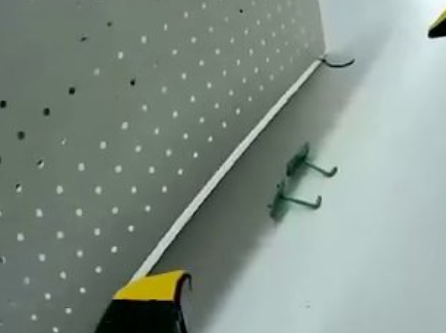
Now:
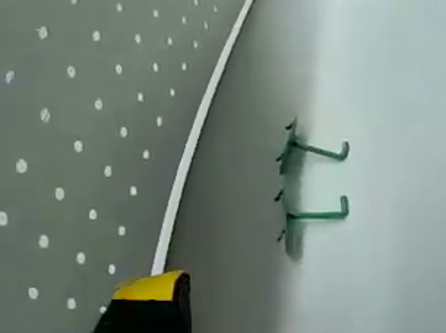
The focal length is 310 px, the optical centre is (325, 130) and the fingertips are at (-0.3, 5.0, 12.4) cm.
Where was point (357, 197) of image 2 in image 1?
[330, 199]
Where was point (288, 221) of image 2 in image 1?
[279, 199]
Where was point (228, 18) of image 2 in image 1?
[284, 78]
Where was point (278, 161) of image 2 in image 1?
[288, 165]
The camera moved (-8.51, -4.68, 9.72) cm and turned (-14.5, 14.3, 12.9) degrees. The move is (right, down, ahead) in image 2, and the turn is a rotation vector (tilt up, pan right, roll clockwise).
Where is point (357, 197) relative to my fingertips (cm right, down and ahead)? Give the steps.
Match in image 1: (330, 199)
Lens distortion: small
Corrected for the turn = (330, 199) rotated by (14.5, -14.3, -12.9) degrees = (259, 126)
Disparity in x = 259 - 357 = -98 px
Pixels from centre = 259 - 325 = -66 px
Depth = (focal length * move right - pixels from centre * move ahead) / disparity = (310 * (-8.51) - (-66) * 9.72) / (-98) = (-2638.1 - (-641.52)) / (-98) = -1996.58 / (-98) = 20.4 cm
Right of the camera = (x - centre x) * depth / focal length = (357 - 325) * 20.4 / 310 = 2.1 cm
Down from the camera = (y - centre y) * depth / focal length = (197 - 130) * 20.4 / 310 = 4.4 cm
From the fingertips = (right, down, depth) - fingertips = (2.1, 4.4, 20.4) - (-0.3, 5.0, 12.4) = (2.4, -0.6, 8.0) cm
Between the fingers? no
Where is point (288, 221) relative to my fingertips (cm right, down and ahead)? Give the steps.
Match in image 1: (279, 199)
Lens distortion: small
Corrected for the turn = (279, 199) rotated by (14.5, -14.3, -12.9) degrees = (207, 139)
Disparity in y = 139 - 221 = -82 px
Pixels from centre = 139 - 130 = 9 px
Depth = (focal length * move down - pixels from centre * move ahead) / disparity = (310 * (-4.68) - 9 * 9.72) / (-82) = (-1450.8 - 87.48) / (-82) = -1538.28 / (-82) = 18.8 cm
Right of the camera ~ -2.4 cm
Down from the camera ~ 5.7 cm
From the fingertips = (right, down, depth) - fingertips = (-2.4, 5.7, 18.8) - (-0.3, 5.0, 12.4) = (-2.1, 0.7, 6.4) cm
Between the fingers? no
